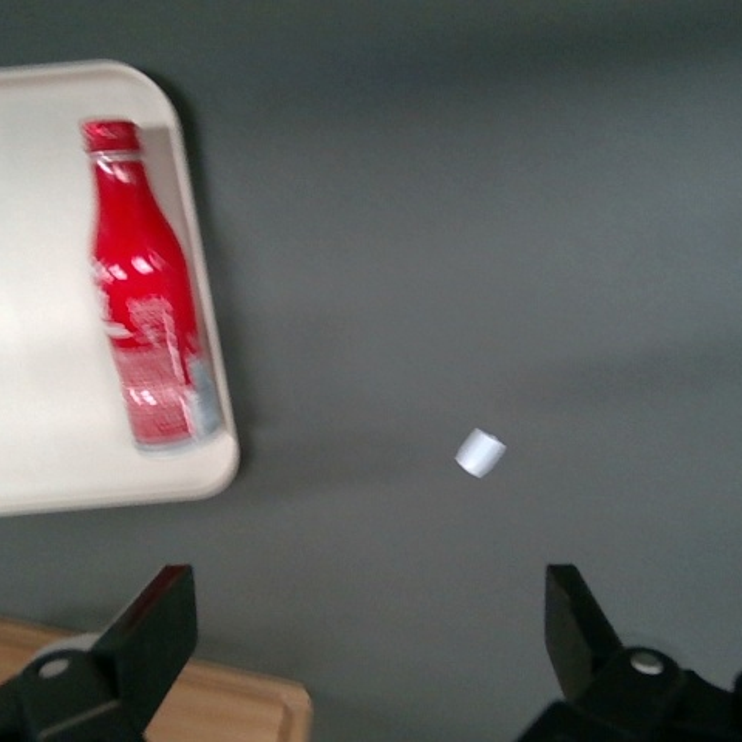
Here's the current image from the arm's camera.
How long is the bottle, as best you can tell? 18.7 cm
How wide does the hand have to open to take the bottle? 4.8 cm
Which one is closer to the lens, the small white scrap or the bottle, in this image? The bottle
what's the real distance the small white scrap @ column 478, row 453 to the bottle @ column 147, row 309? 23.0 cm
